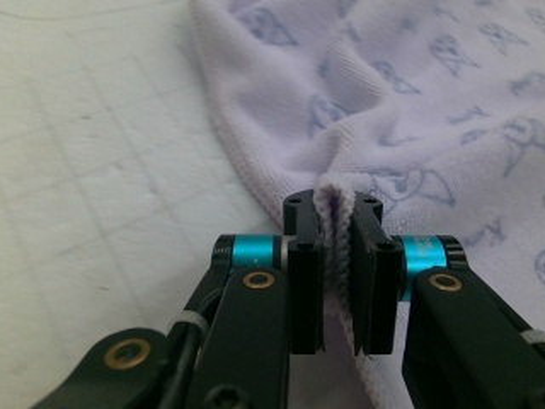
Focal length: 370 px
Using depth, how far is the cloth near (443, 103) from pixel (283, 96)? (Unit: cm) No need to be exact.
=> 8
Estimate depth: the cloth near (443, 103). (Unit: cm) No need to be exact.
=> 16
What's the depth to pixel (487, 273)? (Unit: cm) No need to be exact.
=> 11
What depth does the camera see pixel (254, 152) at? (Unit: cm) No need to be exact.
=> 12
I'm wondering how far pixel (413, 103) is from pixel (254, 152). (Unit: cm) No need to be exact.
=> 8
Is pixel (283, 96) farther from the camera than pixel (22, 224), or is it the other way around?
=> pixel (283, 96)
